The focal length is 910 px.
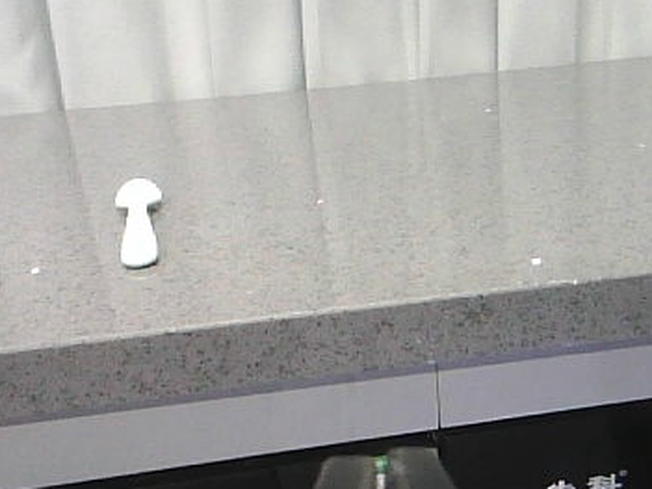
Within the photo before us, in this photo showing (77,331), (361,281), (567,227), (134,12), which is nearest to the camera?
(77,331)

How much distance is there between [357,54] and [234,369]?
0.664 m

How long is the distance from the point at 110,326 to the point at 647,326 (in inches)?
11.35

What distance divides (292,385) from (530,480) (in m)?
0.161

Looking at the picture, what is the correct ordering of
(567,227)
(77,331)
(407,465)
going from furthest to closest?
(567,227) > (77,331) > (407,465)

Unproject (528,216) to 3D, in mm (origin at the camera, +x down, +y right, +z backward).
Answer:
(-18, 131, -596)

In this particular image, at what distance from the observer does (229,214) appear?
2.137 ft

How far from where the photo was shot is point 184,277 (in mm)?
545

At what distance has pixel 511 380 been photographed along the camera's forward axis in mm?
517

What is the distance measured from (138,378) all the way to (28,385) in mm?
54

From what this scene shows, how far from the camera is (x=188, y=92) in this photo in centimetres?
108.1

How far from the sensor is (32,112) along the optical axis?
1.067 m

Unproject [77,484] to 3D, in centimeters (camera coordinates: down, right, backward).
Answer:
(13.1, -13.6, -51.1)

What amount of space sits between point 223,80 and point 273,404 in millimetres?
640

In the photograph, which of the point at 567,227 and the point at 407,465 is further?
the point at 567,227

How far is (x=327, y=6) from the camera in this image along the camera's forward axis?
3.446 ft

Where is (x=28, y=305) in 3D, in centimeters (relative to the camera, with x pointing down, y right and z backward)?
(3.5, -16.4, -52.4)

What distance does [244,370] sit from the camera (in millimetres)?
488

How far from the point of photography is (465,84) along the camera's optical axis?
3.408ft

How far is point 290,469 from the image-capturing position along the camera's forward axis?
52.2 cm

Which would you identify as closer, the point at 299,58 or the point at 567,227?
the point at 567,227

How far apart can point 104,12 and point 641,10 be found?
2.030 feet

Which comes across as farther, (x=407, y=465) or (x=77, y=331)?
(x=77, y=331)
